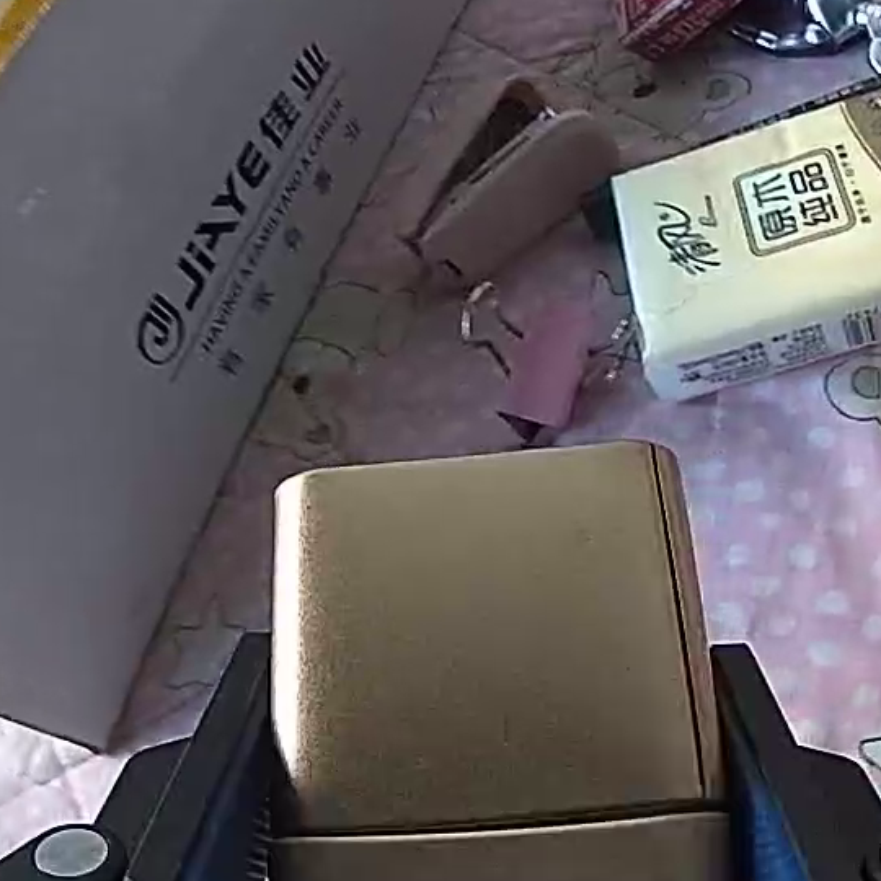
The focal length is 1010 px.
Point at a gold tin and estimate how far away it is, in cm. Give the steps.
Pixel: (485, 633)
Edge pixels: (272, 717), (715, 674)
Apparent size = sqrt((715 - 272)^2 + (717 - 674)^2) = 445 px
True size: about 4.6 cm
Depth = focal length * true size / apparent size = 1010 * 4.6 / 445 = 10.4 cm
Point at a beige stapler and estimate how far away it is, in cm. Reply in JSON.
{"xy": [511, 196], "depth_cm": 25.7}
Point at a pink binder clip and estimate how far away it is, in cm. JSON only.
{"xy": [560, 367], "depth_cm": 22.1}
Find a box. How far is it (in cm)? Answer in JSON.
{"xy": [167, 209], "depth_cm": 24.1}
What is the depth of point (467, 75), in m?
0.317
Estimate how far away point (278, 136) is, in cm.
27.1
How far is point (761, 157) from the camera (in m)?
0.208
